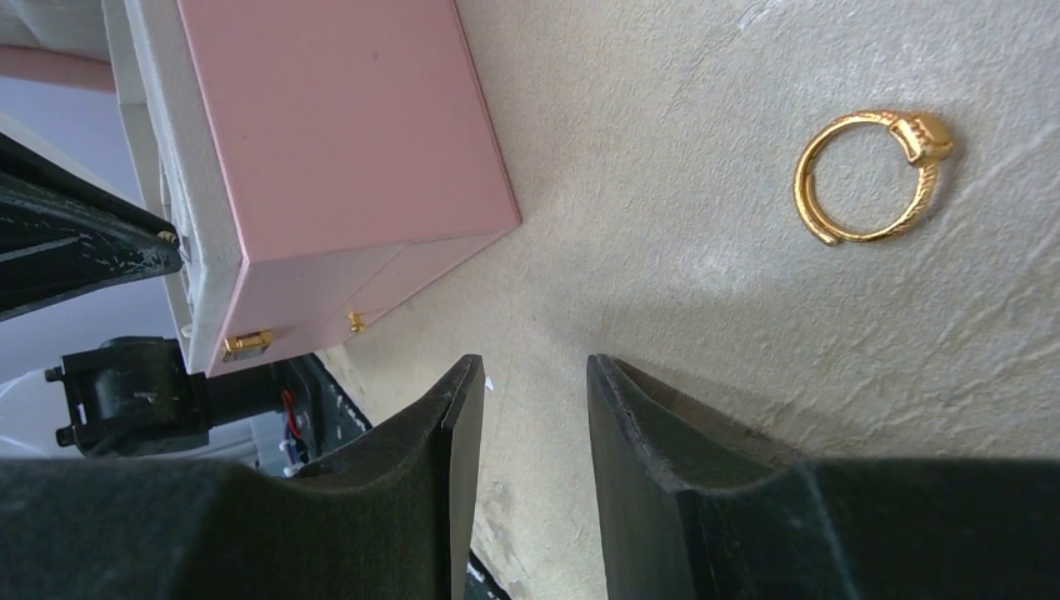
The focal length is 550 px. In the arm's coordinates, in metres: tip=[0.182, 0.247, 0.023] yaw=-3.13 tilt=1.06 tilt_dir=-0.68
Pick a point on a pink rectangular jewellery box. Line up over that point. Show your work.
Pink rectangular jewellery box: at (321, 175)
Going straight down, the gripper lands at: (580, 351)
Gap right in the image: about -0.031 m
Gap up in the image: about 0.051 m
Image right, in the arm's axes = (cos(yaw), sin(yaw)) = (cos(-3.13), sin(-3.13)) = (-1.000, -0.012)
Image up, in the arm's axes = (-sin(yaw), cos(yaw)) = (0.012, -1.000)
Move = gap right * image right + gap up * image up = -0.031 * (-1.000, -0.012) + 0.051 * (0.012, -1.000) = (0.032, -0.051) m
Target = tip + move = (0.182, 0.247) + (0.032, -0.051) = (0.214, 0.196) m
Length of the move = sqrt(0.032^2 + (-0.051)^2) = 0.060 m
Already lined up (within 0.02 m)? 0.060 >= 0.02, so no
